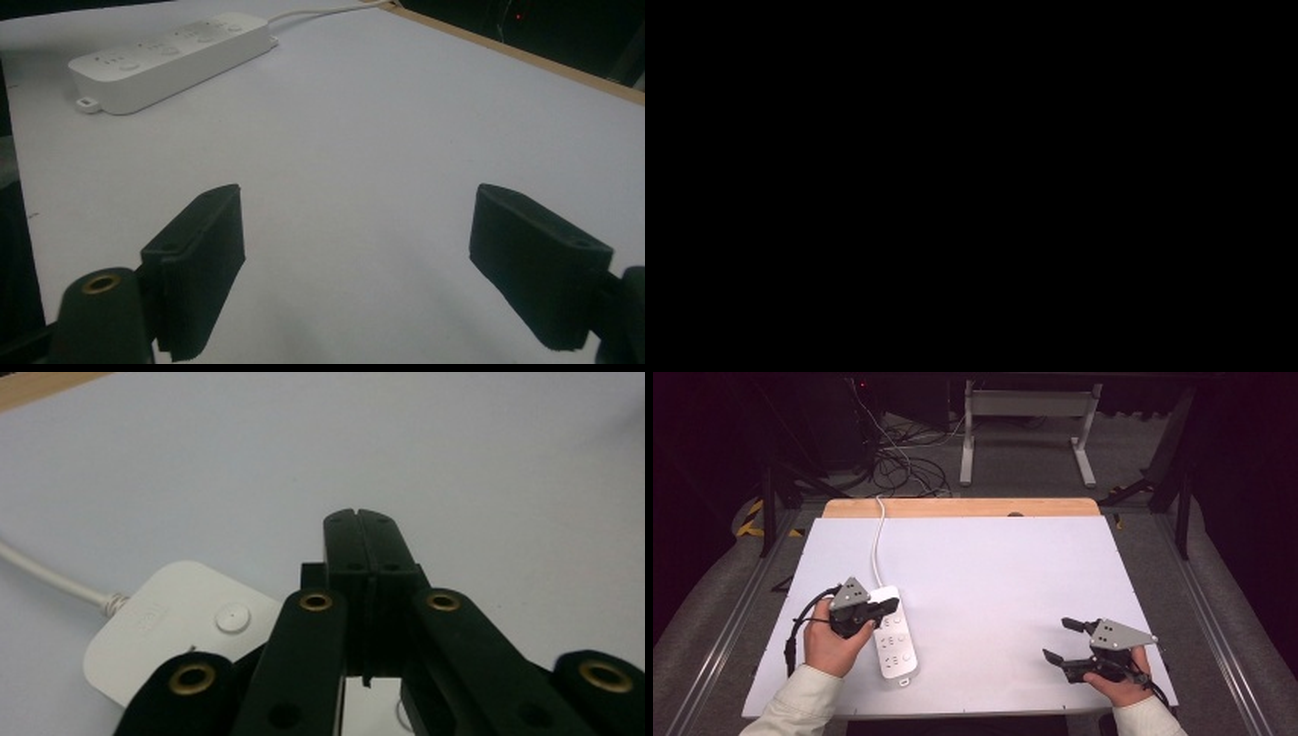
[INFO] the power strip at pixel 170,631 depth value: 15.9 centimetres
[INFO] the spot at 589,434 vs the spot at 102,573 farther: the spot at 589,434
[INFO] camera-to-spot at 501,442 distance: 29.3 centimetres
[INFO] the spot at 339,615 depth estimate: 7.0 centimetres
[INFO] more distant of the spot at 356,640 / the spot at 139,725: the spot at 356,640
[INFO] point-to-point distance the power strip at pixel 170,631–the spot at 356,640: 10.4 centimetres
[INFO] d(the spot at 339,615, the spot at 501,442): 27.8 centimetres
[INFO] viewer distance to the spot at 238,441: 28.6 centimetres
